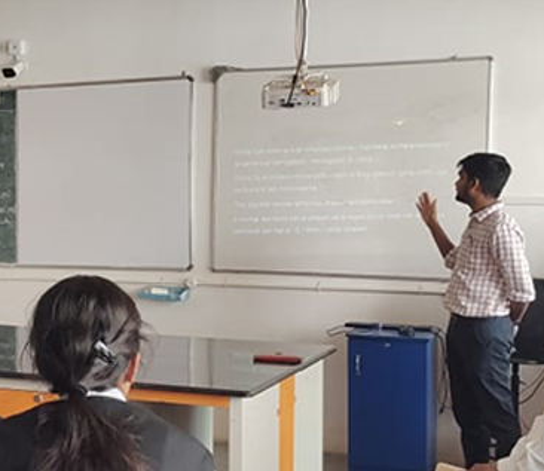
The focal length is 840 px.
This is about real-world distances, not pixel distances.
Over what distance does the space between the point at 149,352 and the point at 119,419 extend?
1320 millimetres

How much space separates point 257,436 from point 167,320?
268 cm

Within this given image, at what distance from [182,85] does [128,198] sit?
0.75 metres

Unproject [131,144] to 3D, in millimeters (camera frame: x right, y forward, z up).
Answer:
(-851, 5089, 548)

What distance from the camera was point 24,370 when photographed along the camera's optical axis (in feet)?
8.68

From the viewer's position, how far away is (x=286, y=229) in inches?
189

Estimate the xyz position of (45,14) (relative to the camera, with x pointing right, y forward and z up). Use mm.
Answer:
(-1419, 5260, 1385)

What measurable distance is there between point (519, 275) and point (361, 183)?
124cm

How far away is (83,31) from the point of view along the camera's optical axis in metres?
5.18

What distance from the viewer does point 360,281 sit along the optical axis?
467 cm

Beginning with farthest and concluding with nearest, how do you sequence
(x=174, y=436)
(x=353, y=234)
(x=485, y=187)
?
(x=353, y=234)
(x=485, y=187)
(x=174, y=436)

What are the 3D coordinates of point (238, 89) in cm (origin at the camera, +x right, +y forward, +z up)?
(-19, 487, 84)

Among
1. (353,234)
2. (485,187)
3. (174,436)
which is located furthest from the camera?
(353,234)

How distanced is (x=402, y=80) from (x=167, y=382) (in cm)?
266

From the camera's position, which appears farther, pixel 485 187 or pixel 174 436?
pixel 485 187

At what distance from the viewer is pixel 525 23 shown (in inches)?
173

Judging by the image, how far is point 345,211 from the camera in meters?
4.70

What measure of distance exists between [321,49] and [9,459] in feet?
12.3

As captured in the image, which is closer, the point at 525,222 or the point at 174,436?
the point at 174,436

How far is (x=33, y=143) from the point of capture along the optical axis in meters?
5.30

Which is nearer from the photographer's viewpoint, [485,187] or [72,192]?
[485,187]

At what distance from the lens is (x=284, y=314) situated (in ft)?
15.8

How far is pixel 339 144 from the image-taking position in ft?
15.4
